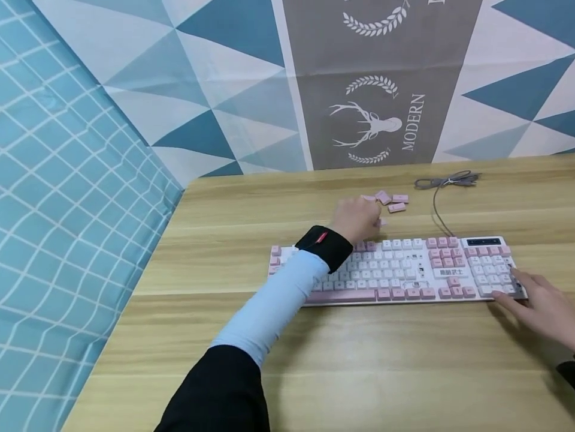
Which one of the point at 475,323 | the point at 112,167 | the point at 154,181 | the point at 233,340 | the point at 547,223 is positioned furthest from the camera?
the point at 154,181

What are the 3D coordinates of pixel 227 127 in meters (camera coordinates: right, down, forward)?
(-0.128, -0.217, 0.643)

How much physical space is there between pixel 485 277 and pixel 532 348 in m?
0.122

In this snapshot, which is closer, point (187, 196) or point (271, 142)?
point (271, 142)

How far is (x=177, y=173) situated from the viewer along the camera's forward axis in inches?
30.09

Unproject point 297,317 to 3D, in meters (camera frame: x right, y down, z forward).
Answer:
(0.018, 0.192, 0.478)

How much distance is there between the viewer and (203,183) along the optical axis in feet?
2.535

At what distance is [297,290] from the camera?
0.354m

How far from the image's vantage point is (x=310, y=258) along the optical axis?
1.224ft

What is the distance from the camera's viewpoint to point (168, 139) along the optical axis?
0.677 meters

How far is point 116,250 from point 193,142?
0.296 m

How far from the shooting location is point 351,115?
57.1 centimetres

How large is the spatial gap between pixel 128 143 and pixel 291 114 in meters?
0.346

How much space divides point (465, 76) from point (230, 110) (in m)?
0.463

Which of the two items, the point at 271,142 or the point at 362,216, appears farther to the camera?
the point at 271,142

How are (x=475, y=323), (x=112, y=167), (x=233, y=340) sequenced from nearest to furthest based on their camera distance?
(x=233, y=340) → (x=475, y=323) → (x=112, y=167)

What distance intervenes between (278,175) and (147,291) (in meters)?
0.402

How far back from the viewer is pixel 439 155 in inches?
24.57

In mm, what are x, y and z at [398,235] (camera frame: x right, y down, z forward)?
(223, 43, 534)

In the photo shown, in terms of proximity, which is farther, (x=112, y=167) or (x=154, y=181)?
(x=154, y=181)

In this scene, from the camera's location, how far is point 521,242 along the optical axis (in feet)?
1.476

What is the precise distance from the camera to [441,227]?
0.520 m

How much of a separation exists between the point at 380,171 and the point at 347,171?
0.274ft
